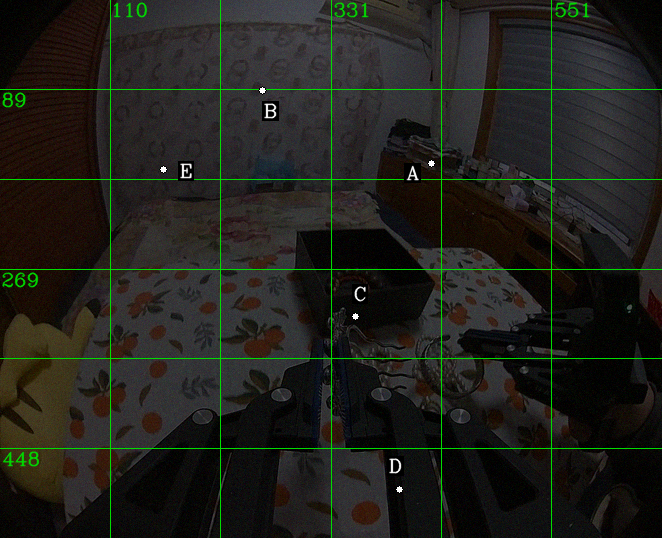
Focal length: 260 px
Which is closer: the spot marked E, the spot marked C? spot marked C
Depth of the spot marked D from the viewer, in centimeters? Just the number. 4.4
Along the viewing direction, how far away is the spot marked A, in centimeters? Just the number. 162.8
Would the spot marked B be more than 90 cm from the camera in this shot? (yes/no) yes
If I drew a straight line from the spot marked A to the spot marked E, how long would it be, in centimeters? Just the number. 207.1
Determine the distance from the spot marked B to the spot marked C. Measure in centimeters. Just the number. 203.0
